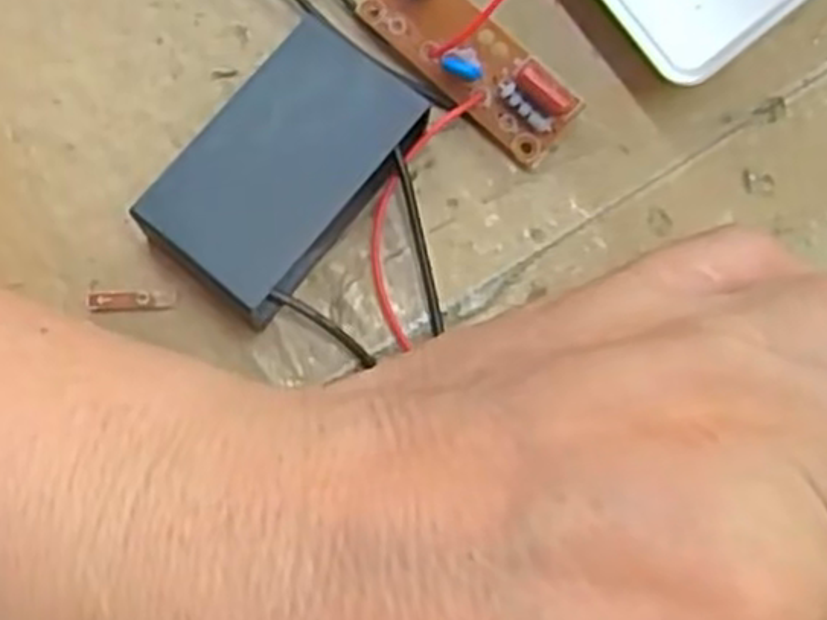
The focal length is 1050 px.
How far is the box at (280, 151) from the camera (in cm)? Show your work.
Edge pixels: (373, 58), (193, 272)
Actual size ≈ 5.0 cm
Apparent size = √((373 - 193)² + (272 - 58)²) = 280 px
Depth = focal length · actual size / apparent size = 1050 · 5.0 / 280 = 18.8 cm
